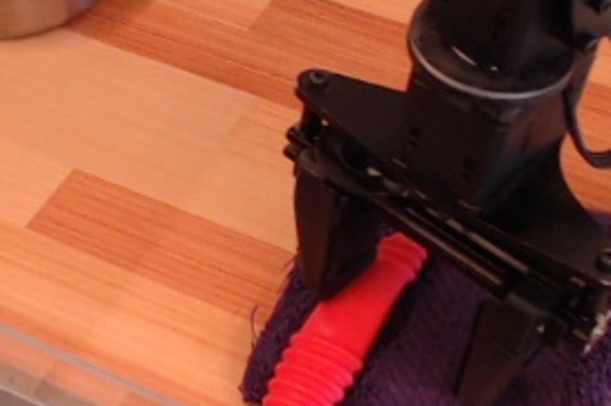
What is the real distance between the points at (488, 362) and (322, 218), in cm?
6.0
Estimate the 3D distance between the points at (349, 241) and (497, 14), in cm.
11.4
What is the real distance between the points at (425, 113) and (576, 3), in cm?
5.7
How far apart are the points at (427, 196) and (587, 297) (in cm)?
4.7
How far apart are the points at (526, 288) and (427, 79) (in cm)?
6.6
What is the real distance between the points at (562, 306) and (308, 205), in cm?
7.6
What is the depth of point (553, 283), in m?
0.344
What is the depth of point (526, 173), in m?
0.354
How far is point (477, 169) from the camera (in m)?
0.333
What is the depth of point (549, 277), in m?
0.345
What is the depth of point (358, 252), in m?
0.408
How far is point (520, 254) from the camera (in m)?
0.359
